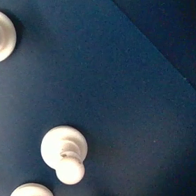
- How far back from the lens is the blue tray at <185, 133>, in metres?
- The depth is 0.11 metres.
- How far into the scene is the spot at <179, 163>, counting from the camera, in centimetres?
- 12 centimetres.
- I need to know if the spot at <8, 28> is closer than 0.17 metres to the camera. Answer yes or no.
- Yes.
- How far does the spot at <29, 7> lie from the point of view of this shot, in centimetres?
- Depth: 9 centimetres.
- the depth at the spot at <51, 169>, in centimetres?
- Depth: 11 centimetres.
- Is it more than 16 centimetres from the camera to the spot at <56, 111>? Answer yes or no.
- No.
